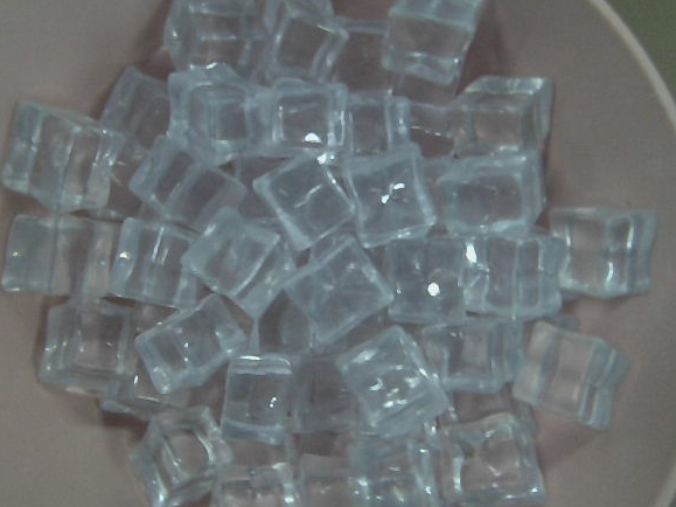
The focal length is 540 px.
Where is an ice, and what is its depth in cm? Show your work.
Pixel: (610, 240)
Edge pixels: (603, 207), (603, 297)
Span in the image = 297 - 207 = 90 px
True span ~ 2.6 cm
Distance = focal length * true span / span in the image = 540 * 2.6 / 90 = 15.6 cm
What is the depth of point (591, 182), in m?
0.163
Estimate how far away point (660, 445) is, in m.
0.140
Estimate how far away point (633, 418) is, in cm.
14.9
